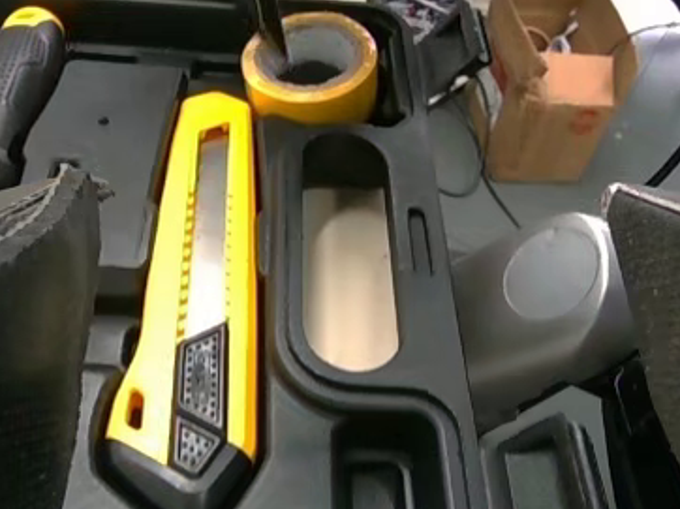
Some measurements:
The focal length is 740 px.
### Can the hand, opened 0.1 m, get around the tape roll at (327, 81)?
Yes

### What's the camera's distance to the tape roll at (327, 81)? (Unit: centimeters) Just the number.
24.2

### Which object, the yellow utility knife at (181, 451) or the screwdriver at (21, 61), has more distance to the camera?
screwdriver

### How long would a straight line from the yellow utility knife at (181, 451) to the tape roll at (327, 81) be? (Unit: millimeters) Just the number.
131

